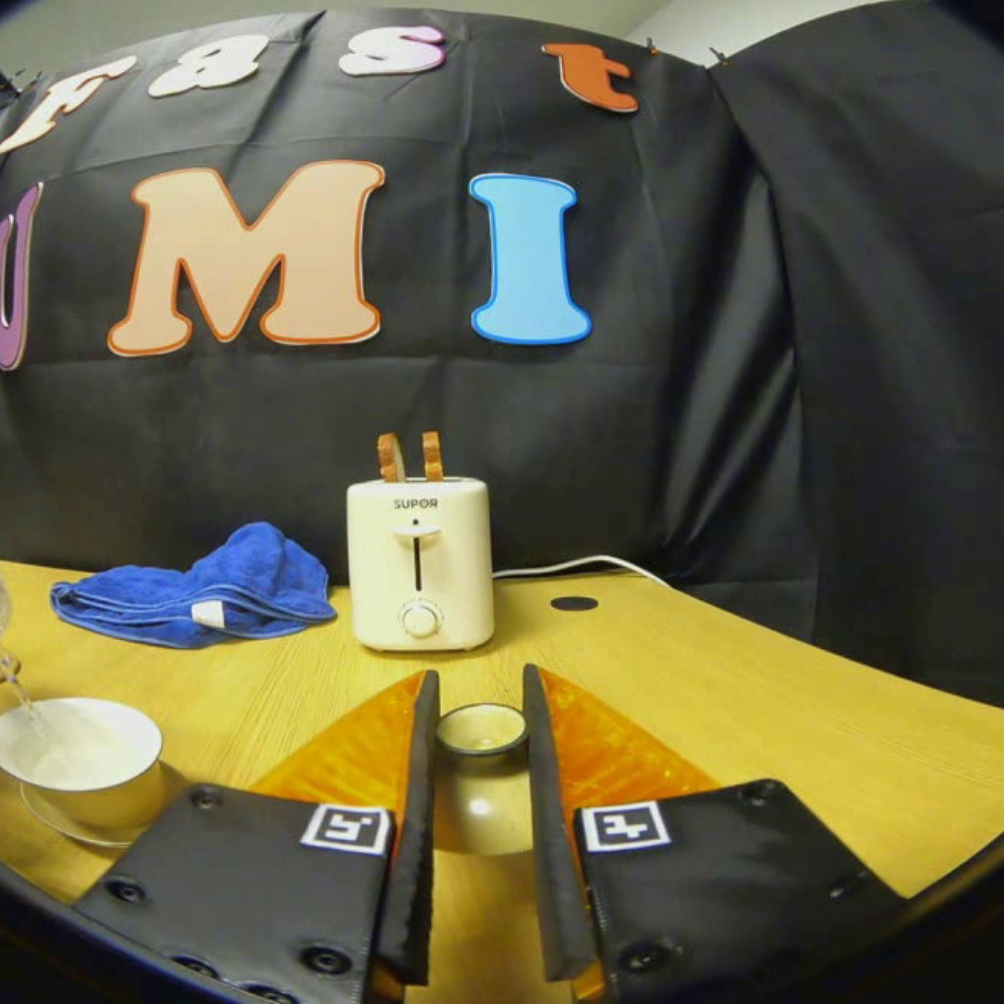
- the white toaster at column 419, row 522, width
Answer in cm.
- 13.4 centimeters
- distance camera the white toaster at column 419, row 522
Answer in cm.
- 43.3 centimeters
- I want to know how far the blue cloth at column 257, row 584 is from the white toaster at column 419, row 522. Answer in cm.
- 23.2 centimeters
